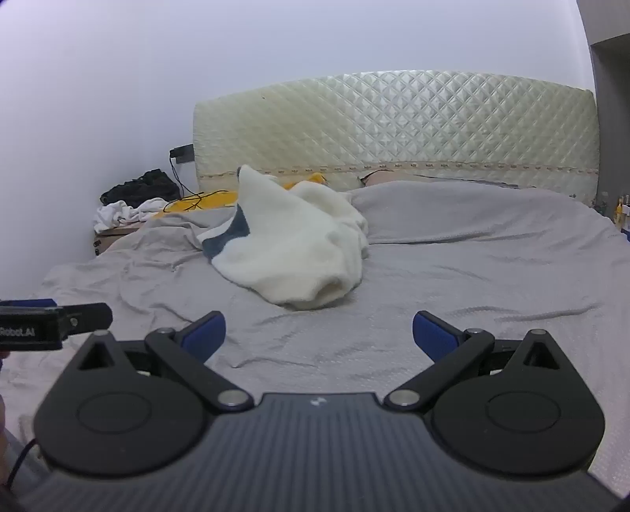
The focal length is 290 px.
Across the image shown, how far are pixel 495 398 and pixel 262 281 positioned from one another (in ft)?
1.576

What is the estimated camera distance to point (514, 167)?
91.7 centimetres

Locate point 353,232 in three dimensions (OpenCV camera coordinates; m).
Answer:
(0.063, -0.023, 0.558)

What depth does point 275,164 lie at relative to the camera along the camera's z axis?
1155 mm

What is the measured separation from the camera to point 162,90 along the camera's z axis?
1205mm

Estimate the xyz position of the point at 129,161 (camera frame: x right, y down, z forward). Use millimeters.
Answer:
(-1073, -464, 1307)

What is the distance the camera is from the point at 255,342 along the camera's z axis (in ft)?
1.303

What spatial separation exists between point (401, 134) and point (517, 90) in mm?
532

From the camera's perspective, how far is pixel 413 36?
2.865 feet

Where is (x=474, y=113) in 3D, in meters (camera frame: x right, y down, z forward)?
(0.579, -0.494, 0.895)

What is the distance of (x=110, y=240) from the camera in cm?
109.1

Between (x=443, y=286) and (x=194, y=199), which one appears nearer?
(x=443, y=286)

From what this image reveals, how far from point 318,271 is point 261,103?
3.057 ft

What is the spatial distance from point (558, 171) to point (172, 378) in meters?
1.331

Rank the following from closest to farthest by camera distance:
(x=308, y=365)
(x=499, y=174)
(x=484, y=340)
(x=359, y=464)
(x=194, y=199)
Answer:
1. (x=359, y=464)
2. (x=484, y=340)
3. (x=308, y=365)
4. (x=499, y=174)
5. (x=194, y=199)

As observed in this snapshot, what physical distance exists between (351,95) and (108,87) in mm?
1279

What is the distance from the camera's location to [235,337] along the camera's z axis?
1.368 feet

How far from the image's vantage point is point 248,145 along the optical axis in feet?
3.783

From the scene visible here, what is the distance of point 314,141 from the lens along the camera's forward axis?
1.090 m

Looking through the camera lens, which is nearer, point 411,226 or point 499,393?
point 499,393

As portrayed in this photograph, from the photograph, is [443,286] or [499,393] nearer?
[499,393]

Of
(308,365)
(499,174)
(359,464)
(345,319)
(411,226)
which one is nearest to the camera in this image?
(359,464)

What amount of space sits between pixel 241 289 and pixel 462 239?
1.793ft
